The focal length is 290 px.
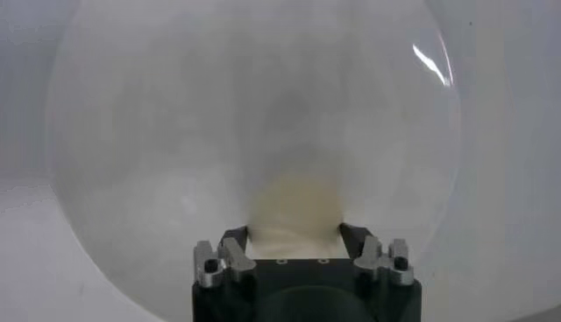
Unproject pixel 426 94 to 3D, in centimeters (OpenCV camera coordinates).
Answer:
(12.3, -6.1, 24.5)

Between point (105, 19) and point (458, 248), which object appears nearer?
point (105, 19)

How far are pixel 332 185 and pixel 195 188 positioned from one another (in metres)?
0.11

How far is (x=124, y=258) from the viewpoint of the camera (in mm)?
210

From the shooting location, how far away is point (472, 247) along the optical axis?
306 millimetres

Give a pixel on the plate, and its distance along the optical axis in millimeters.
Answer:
(175, 130), 214 millimeters

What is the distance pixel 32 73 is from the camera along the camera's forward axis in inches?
7.62

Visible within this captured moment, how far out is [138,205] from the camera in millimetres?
214

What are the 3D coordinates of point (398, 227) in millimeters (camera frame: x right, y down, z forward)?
(108, 58, 270)

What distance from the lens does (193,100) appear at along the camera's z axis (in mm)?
214

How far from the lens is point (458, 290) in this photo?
311mm

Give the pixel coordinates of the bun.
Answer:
(294, 203)

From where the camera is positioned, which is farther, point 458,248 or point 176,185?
point 458,248

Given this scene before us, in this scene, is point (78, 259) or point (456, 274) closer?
point (78, 259)

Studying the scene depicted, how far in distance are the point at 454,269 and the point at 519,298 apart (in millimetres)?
112

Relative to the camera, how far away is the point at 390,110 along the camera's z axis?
0.25 meters

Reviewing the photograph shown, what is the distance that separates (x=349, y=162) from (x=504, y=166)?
0.596 feet

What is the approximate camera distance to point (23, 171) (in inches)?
7.88

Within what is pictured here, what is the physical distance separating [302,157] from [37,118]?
0.635 feet
